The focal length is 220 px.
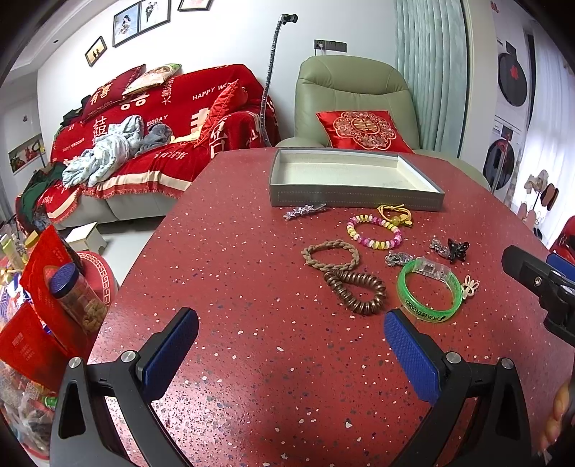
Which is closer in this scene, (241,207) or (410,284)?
(410,284)

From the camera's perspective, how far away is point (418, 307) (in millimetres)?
167

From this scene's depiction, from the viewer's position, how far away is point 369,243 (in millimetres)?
248

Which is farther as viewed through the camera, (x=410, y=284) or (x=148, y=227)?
(x=148, y=227)

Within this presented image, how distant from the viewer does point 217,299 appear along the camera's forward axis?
200 mm

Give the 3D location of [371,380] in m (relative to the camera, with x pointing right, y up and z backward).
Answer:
(0.060, -0.100, -0.134)

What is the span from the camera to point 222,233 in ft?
0.923

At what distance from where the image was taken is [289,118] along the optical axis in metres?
1.539

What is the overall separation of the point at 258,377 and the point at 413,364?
112mm

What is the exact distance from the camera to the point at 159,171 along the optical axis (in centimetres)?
91.3

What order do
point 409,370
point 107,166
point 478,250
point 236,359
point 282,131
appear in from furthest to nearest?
point 282,131 > point 107,166 > point 478,250 > point 236,359 > point 409,370

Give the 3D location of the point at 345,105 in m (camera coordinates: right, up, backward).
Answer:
(0.319, 0.805, -1.058)

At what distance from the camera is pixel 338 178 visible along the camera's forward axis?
403mm

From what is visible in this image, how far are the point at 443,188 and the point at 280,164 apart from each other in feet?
1.251

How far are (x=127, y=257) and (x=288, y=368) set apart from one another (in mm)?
1335

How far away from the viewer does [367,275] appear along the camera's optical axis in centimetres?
20.7

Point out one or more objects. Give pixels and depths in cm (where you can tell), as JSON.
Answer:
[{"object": "green armchair", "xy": [354, 90], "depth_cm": 104.7}, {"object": "star clip", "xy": [304, 211], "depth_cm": 30.3}, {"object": "brown coil tie", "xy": [356, 291]}, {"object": "red speckled table", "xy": [252, 287], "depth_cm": 21.0}, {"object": "yellow tie", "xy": [395, 214]}, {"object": "red-covered sofa", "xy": [179, 112], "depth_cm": 123.8}]

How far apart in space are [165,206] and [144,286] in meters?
1.022
